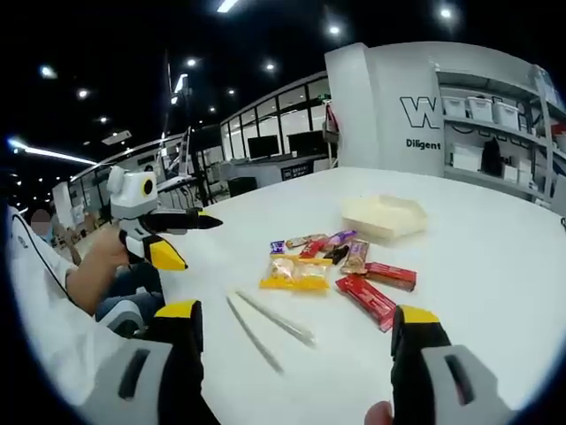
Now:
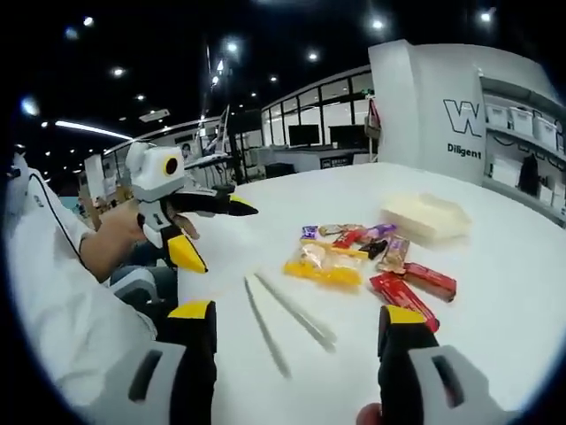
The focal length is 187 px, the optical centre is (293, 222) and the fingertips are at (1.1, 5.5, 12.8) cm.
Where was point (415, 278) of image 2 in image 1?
[376, 275]
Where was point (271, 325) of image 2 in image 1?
[256, 331]
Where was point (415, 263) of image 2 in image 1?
[375, 262]
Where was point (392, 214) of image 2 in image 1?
[351, 221]
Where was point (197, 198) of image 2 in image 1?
[170, 217]
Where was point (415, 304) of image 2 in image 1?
[378, 298]
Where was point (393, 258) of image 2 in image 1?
[355, 260]
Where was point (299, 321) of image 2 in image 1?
[279, 325]
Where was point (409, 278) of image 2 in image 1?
[372, 276]
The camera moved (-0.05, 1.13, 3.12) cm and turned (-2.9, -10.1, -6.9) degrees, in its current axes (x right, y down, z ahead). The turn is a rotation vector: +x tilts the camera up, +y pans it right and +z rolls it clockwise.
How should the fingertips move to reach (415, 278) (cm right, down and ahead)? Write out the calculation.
Match in image 1: (376, 275)
Lens distortion: too large to triangulate
Depth by eye ≈ 17.7 cm
Right of the camera ≈ 14.2 cm
Down from the camera ≈ 6.5 cm
From the fingertips = (right, down, depth) − fingertips = (14.2, 6.5, 17.7) − (1.1, 5.5, 12.8) = (13.1, 1.0, 4.9) cm
Between the fingers? no
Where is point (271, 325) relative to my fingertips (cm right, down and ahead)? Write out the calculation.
Match in image 1: (256, 331)
Lens distortion: too large to triangulate
Depth by eye ≈ 15.9 cm
Right of the camera ≈ -2.1 cm
Down from the camera ≈ 9.9 cm
From the fingertips = (right, down, depth) − fingertips = (-2.1, 9.9, 15.9) − (1.1, 5.5, 12.8) = (-3.2, 4.4, 3.1) cm
Between the fingers? no
